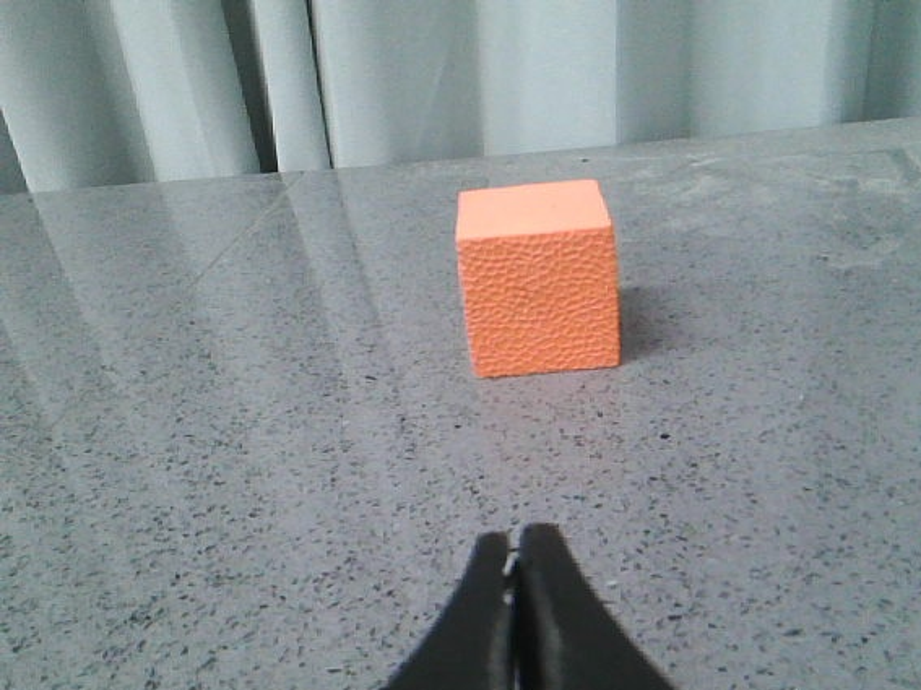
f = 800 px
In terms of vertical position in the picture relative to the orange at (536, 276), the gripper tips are further down.
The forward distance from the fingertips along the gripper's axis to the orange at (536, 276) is 8 inches.
